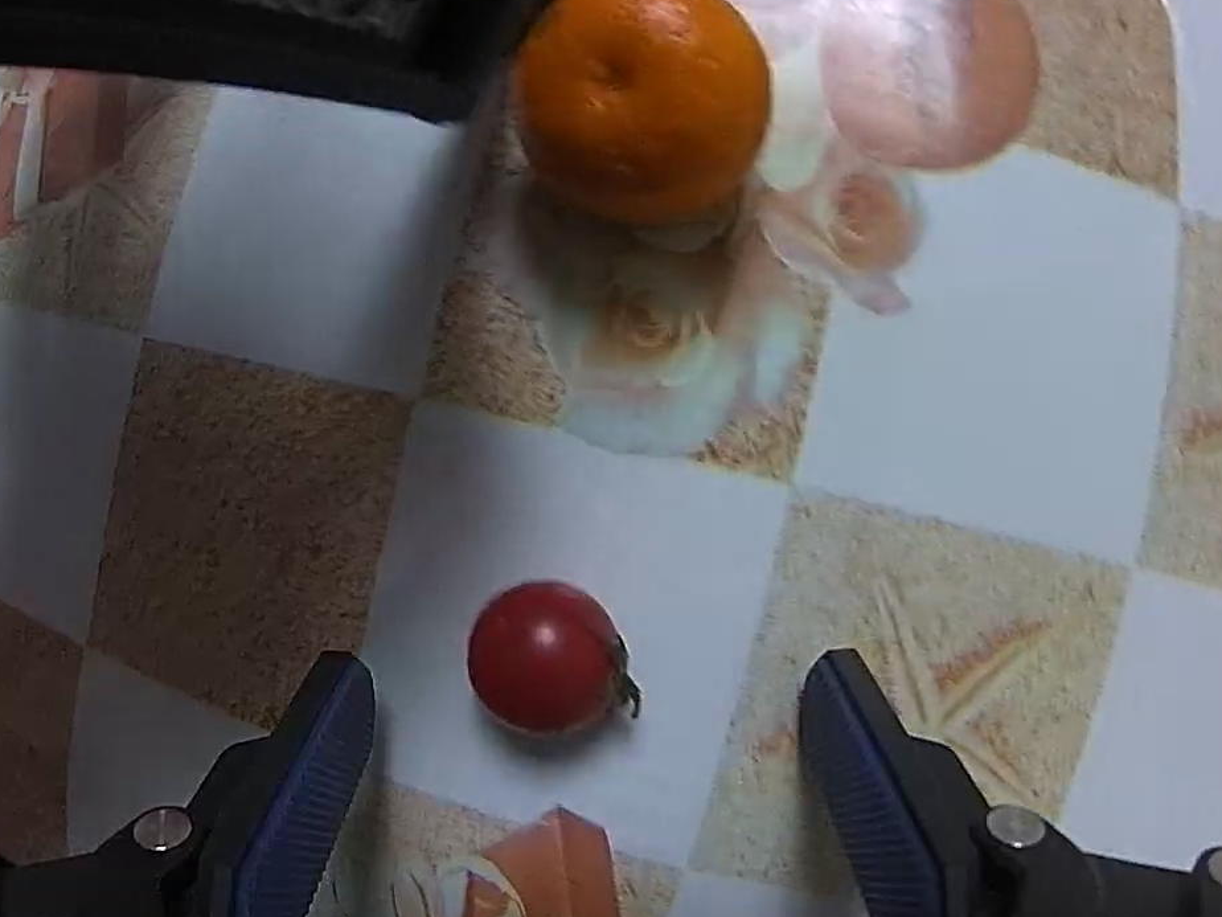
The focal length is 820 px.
Q1. To crop the red tomato at [542, 653] out of the photo while keeping the mandarin at [646, 85], which edge should you trim from: top or bottom?
A1. Bottom.

Q2. Sweeping a ruler's edge top-to-bottom across the picture, which object does it meet first, the mandarin at [646, 85] or the red tomato at [542, 653]?
A2. The mandarin.

